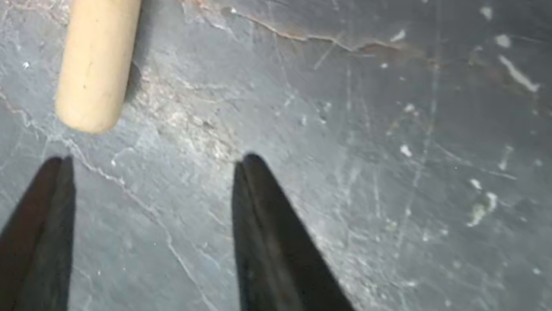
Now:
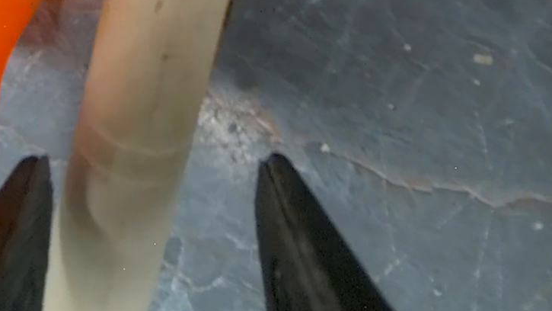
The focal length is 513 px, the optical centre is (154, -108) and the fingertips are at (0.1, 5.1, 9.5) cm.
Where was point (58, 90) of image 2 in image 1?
out of view
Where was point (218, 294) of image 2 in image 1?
[177, 126]
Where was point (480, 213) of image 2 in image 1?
[342, 56]
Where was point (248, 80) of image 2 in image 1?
out of view
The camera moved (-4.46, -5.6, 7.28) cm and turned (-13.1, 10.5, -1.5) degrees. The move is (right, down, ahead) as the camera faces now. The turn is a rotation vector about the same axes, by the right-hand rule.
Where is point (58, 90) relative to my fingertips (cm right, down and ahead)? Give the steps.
Match in image 1: out of view, so can't triangulate
Estimated depth: about 11.6 cm
Right of the camera: about -2.2 cm
Down from the camera: about 4.2 cm
Offset = (right, down, depth) - fingertips = (-2.2, 4.2, 11.6) - (0.1, 5.1, 9.5) = (-2.3, -0.9, 2.1) cm
Between the fingers? no
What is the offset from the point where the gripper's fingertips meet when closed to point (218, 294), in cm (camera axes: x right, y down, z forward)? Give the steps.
Match in image 1: (177, 126)
Lens distortion: small
With the camera's turn undone = (177, 126) rotated by (13.1, -10.5, 1.5) degrees = (80, -4)
Disparity in y = -4 - 294 = -298 px
Pixels from centre = -4 - (-108) = 104 px
Depth = (focal length * move down - pixels from centre * move ahead) / disparity = (513 * (-5.6) - 104 * 7.28) / (-298) = (-2872.8 - 757.12) / (-298) = -3629.92 / (-298) = 12.2 cm
Right of the camera: about 1.5 cm
Down from the camera: about 8.9 cm
Offset = (right, down, depth) - fingertips = (1.5, 8.9, 12.2) - (0.1, 5.1, 9.5) = (1.4, 3.8, 2.7) cm
Between the fingers? no
